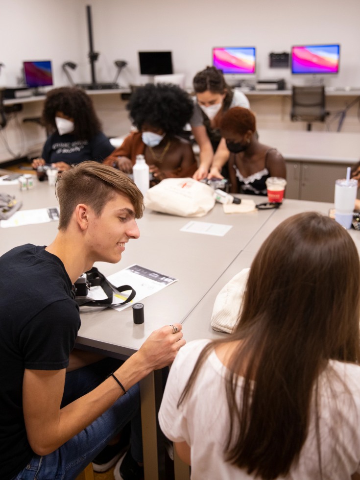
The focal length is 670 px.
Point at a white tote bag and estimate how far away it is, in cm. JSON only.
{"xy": [180, 197], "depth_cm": 314.5}
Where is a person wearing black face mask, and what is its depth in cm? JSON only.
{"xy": [247, 155], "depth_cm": 340.0}
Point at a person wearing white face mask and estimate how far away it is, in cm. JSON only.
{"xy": [211, 115], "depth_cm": 378.0}
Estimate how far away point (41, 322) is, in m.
2.052
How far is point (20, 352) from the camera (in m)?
2.075
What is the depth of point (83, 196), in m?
2.237
